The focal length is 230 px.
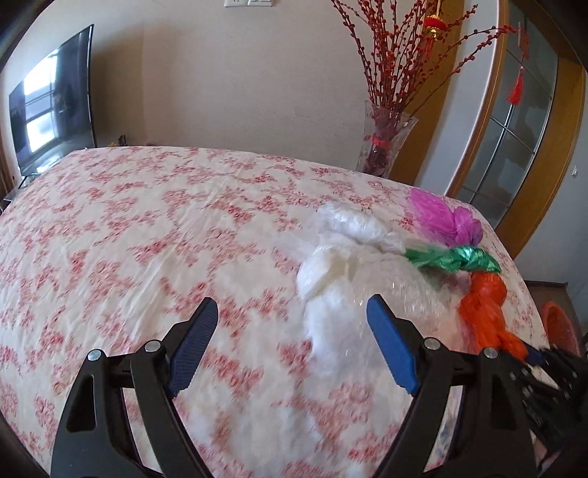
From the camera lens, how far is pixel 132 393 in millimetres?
106

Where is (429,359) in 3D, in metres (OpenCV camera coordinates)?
(0.048, 0.042, 0.061)

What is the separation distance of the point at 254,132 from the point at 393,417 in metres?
0.882

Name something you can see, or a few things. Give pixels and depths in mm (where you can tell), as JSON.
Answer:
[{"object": "television", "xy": [52, 107]}, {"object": "white bags", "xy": [331, 272], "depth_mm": 163}, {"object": "orange bag", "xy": [485, 309]}]

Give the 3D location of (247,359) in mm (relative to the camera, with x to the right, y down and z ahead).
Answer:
(-35, 91, 152)

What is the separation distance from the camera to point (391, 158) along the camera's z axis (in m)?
0.499

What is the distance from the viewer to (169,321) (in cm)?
16.1

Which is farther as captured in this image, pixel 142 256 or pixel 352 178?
pixel 352 178

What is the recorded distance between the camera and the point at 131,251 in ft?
0.668

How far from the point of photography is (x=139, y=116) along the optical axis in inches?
27.96

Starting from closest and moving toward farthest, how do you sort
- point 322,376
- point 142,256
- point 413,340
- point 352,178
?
point 413,340
point 322,376
point 142,256
point 352,178

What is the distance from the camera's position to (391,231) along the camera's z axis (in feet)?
0.757

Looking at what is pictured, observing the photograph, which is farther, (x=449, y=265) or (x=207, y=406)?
(x=449, y=265)

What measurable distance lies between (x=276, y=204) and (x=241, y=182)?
0.074 metres

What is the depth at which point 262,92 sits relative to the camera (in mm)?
676

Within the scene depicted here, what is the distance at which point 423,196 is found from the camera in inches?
13.55

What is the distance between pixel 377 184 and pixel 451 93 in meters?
0.652

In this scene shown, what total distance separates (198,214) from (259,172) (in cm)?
14.5
